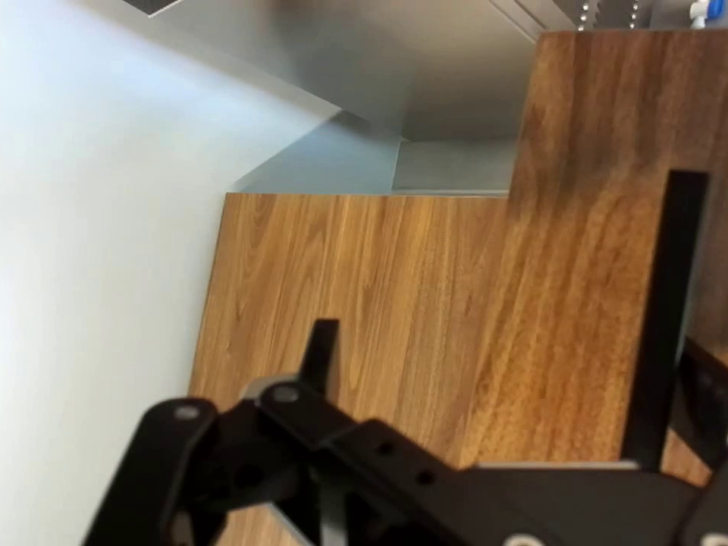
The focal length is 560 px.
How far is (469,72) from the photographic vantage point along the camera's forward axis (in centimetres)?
63.7

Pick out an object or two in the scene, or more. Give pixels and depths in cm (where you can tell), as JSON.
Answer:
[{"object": "lighter panel", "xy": [355, 280], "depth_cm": 58.4}, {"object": "white wall", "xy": [60, 265], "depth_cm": 69.5}, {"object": "long upright black bar", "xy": [666, 318], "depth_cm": 14.1}, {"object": "darker door", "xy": [597, 114]}]

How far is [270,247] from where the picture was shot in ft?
2.344

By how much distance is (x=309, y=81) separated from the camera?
0.778m

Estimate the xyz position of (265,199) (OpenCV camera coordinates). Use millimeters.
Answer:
(-131, -97, 743)

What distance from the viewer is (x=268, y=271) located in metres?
0.708

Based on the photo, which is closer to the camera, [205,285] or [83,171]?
[83,171]

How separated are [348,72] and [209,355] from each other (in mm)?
426

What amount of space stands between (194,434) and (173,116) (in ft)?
2.447

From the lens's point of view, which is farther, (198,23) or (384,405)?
(198,23)

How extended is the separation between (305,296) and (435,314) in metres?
0.197

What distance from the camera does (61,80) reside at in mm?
676

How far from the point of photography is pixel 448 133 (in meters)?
0.902

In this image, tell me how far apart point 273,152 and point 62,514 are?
579 millimetres

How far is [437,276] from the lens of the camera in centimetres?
50.3

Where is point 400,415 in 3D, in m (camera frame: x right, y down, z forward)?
(0.034, 0.131, 0.510)

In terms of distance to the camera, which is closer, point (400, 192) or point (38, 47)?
point (38, 47)

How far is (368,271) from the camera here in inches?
22.54
